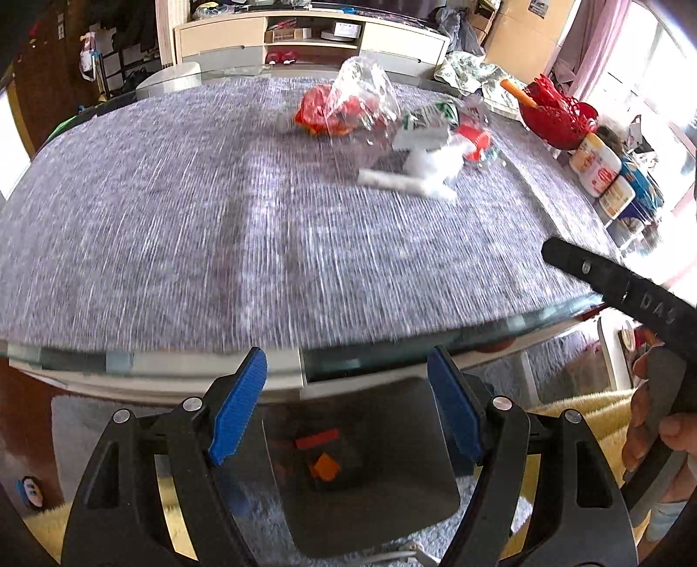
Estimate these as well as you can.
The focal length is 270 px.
As seen in the photo, which lies farther from the camera: pixel (266, 203) or pixel (232, 120)?
pixel (232, 120)
Between pixel (262, 237) and pixel (426, 74), which is at greater depth?
pixel (426, 74)
I want to know how far the grey table cloth @ (218, 240) is from the camera. Give it in centimeters. Digits only.
15.4
I'd like to know the distance between the grey table cloth @ (218, 240) and pixel (340, 257). Give it in centimeters. Digits only.
7.8
Estimate the camera's range to pixel (340, 257). Give it in centimeters. Digits only.
16.3
Could you estimate how far pixel (297, 288) is from the camera? Give it in centimeters. Digits only.
14.8
